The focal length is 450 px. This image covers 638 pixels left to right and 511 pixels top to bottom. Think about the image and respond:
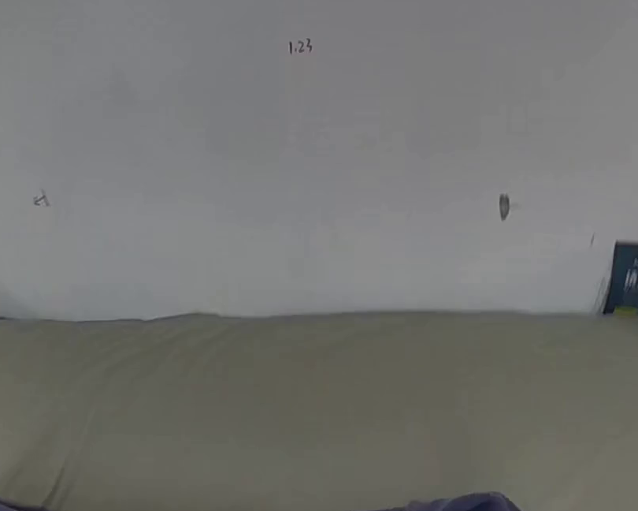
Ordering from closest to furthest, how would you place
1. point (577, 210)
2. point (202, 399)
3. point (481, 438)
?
point (481, 438)
point (202, 399)
point (577, 210)

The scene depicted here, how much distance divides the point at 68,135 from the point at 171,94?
0.27 metres

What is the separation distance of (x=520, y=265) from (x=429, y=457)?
0.45 metres

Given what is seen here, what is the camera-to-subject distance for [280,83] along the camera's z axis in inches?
28.97

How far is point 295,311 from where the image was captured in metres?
0.89

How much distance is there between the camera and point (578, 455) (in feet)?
1.32

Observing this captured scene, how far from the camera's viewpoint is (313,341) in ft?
2.38

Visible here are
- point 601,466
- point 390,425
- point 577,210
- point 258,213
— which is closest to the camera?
point 601,466

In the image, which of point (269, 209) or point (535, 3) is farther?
point (269, 209)

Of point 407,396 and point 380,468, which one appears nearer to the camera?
point 380,468

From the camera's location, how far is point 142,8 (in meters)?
0.73

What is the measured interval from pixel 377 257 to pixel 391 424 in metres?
0.36

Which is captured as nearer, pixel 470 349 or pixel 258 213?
pixel 470 349

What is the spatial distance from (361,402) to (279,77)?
535mm

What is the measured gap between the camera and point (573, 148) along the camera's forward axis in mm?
663

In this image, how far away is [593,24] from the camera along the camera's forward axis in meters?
0.58

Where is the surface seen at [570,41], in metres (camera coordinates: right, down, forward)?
(0.378, -0.368, 0.602)

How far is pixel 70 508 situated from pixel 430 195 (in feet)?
2.34

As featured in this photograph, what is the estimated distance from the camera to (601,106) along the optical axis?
2.048 feet

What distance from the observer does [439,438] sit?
1.569 feet

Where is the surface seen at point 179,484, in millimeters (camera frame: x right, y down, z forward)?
(-176, 255, 469)

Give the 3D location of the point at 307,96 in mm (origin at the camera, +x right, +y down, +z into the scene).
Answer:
(-28, -266, 735)

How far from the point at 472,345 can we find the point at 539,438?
223 millimetres
